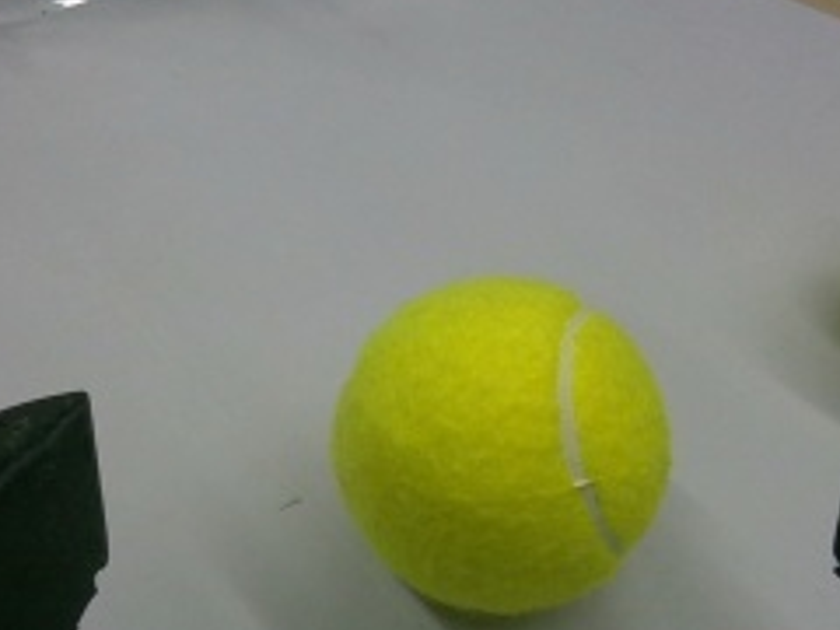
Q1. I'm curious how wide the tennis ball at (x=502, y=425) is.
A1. roughly 5.9 cm

